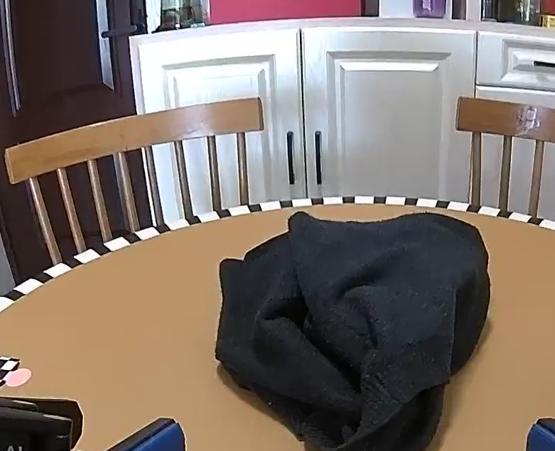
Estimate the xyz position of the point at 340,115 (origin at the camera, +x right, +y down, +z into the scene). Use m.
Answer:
(0.154, -0.283, 1.338)

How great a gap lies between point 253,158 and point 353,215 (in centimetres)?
74.0

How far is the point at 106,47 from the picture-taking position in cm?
187.6

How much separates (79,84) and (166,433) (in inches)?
81.82

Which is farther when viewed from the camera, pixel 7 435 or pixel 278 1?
pixel 278 1

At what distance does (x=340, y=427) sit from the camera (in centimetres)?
32.8

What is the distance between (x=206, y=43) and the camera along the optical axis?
4.336ft

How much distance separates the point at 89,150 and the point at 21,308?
0.397 metres

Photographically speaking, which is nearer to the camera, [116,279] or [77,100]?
[116,279]

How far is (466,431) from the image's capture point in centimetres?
33.2

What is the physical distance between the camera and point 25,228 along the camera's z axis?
2210 mm

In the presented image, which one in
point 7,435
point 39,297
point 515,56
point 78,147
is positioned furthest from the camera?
point 515,56

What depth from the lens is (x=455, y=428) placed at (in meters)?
0.336

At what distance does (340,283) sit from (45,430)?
27.3cm

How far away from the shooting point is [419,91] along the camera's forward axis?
1278mm

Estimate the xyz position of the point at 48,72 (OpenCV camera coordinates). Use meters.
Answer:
(-0.930, -0.638, 1.951)

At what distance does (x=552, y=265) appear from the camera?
0.552 metres

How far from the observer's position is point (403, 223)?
0.450 meters

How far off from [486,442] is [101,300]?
1.379ft

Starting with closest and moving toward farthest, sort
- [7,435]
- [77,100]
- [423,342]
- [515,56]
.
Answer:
[7,435]
[423,342]
[515,56]
[77,100]

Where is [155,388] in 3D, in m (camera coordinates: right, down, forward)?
(-0.102, 0.128, 0.414)

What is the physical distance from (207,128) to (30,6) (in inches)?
57.28

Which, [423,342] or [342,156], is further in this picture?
[342,156]
